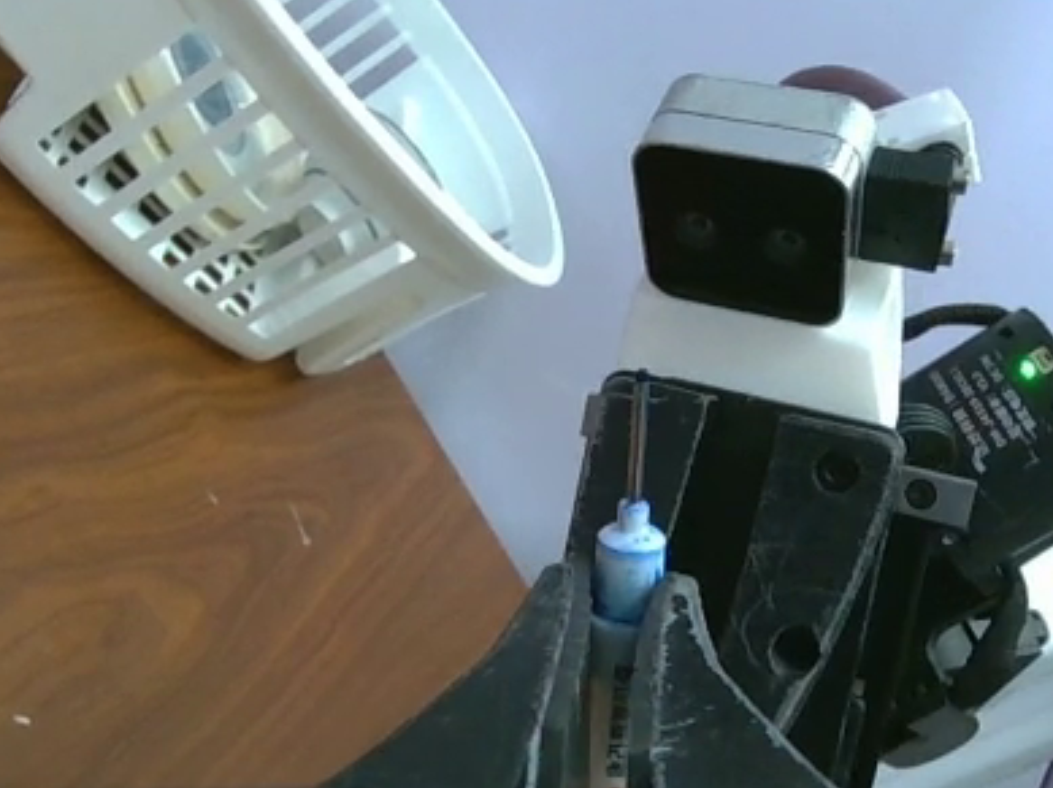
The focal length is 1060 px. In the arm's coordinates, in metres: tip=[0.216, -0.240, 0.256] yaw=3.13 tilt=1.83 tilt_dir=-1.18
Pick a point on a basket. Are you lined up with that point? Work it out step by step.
Basket: pixel (201, 90)
Where the gripper would land if lowered vertically: (619, 597)
Gap right in the picture ≈ -0.148 m
Gap up in the picture ≈ 0.345 m
Picture right, in the arm's axes = (cos(yaw), sin(yaw)) = (cos(3.13), sin(3.13)) = (-1.000, 0.012)
Picture up, in the arm's axes = (-sin(yaw), cos(yaw)) = (-0.012, -1.000)
Move = gap right · picture right + gap up · picture up = -0.148 · (-1.000, 0.012) + 0.345 · (-0.012, -1.000) = (0.144, -0.347) m
Goal = tip + move = (0.216, -0.240) + (0.144, -0.347) = (0.360, -0.587) m
Distance to move = √(0.144² + (-0.347)²) = 0.376 m
Lined up (within 0.02 m)? 0.376 ≥ 0.02, so no
